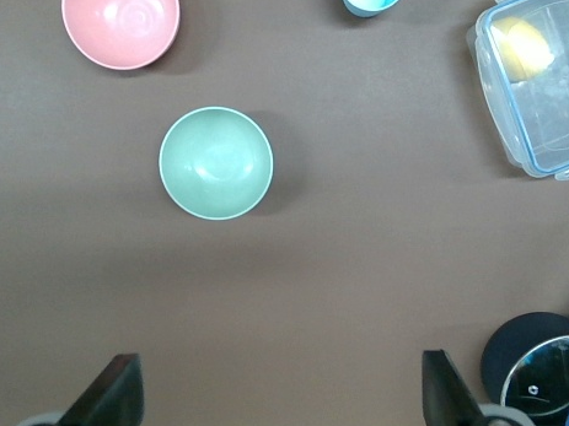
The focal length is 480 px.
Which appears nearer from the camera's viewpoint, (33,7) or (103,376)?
(103,376)

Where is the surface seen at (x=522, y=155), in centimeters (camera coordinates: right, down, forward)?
(27.6, -6.7, 52.9)

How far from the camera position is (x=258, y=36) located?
1.923 ft

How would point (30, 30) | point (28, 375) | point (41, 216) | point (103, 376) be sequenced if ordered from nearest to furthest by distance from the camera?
point (103, 376) < point (30, 30) < point (41, 216) < point (28, 375)

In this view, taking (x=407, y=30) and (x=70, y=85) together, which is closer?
(x=407, y=30)

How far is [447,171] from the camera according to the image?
0.603 metres

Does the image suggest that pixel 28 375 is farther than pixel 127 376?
Yes

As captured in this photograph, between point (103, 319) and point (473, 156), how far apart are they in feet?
1.782

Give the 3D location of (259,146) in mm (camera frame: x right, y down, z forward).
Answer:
(-30, -84, 596)

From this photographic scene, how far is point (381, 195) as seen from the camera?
24.23 inches

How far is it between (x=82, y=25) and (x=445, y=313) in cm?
59.0

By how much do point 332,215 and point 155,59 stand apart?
29.2 cm

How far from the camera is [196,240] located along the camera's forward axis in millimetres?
645

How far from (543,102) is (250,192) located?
0.372m

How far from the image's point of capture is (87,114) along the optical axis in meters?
0.620

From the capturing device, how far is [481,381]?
2.155ft

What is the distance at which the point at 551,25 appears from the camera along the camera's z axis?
52.1 centimetres

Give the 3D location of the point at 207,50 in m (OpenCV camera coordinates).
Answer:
(-0.097, -0.205, 0.594)

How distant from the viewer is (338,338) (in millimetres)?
658

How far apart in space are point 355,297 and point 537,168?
0.281 m

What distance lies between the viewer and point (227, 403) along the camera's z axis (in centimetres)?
68.8

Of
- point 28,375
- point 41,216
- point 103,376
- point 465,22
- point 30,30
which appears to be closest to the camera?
point 103,376

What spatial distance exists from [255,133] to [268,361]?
0.315 metres
